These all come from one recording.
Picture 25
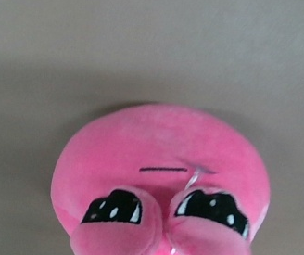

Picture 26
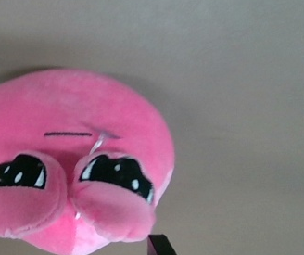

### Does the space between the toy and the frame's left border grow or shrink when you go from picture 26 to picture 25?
grow

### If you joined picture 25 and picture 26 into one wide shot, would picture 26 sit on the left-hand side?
no

